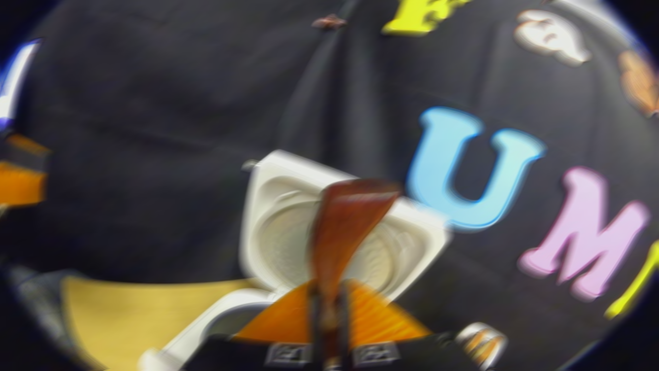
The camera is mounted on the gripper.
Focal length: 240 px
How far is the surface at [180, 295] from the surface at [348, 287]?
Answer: About 65.1 cm.
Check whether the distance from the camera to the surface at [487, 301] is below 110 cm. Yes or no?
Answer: Yes.
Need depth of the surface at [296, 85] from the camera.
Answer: About 78.4 cm.
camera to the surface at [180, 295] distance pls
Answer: About 49.7 cm.
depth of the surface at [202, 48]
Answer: About 62.6 cm.
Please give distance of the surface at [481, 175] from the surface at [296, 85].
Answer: About 69.9 cm.
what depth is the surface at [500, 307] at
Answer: About 42.5 cm.
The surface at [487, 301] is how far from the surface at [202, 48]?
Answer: About 130.7 cm.
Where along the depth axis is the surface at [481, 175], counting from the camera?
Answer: About 52.0 cm.
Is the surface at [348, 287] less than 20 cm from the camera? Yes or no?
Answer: Yes.
